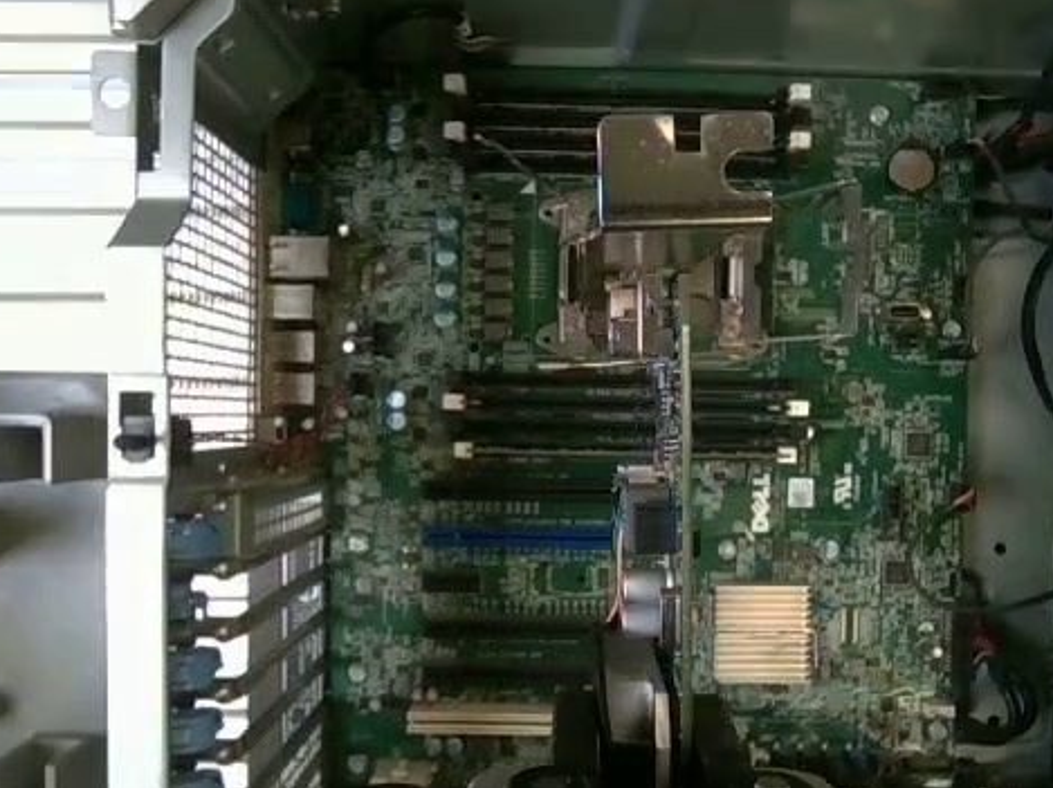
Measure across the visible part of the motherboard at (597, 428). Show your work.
Physical span: about 28.6 cm
Edge pixels: (321, 431), (964, 425)
Apparent span = sqrt((964 - 321)^2 + (431 - 425)^2) = 643 px
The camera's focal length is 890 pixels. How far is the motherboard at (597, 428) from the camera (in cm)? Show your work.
Depth = focal length * physical span / apparent span = 890 * 28.6 / 643 = 39.6 cm
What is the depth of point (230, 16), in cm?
25.4
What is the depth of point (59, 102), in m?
0.406
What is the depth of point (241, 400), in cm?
33.5
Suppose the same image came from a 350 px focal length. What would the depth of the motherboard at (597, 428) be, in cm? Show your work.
Depth = focal length * physical span / apparent span = 350 * 28.6 / 643 = 15.6 cm
